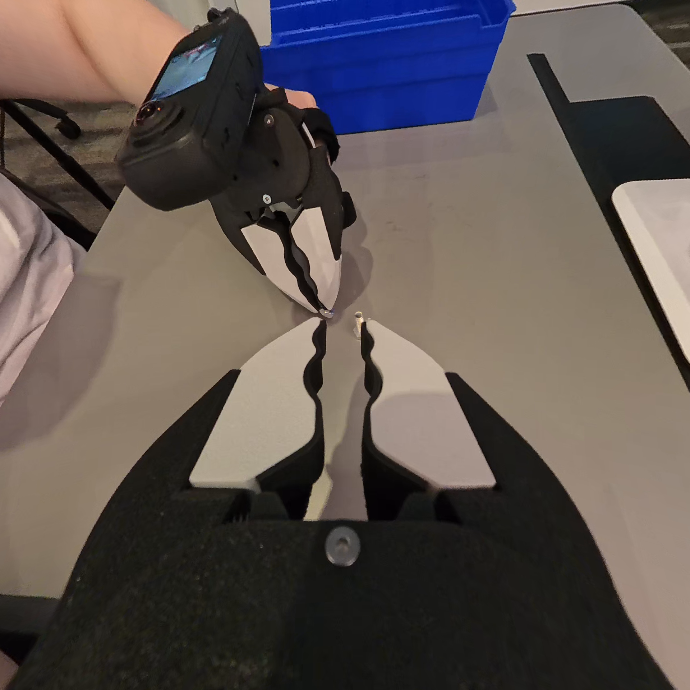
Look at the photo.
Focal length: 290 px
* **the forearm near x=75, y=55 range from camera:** 28.5 cm
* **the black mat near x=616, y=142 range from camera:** 33.6 cm
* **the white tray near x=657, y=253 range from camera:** 26.2 cm
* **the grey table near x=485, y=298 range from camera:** 26.6 cm
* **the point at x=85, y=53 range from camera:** 28.6 cm
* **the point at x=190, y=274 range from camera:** 31.8 cm
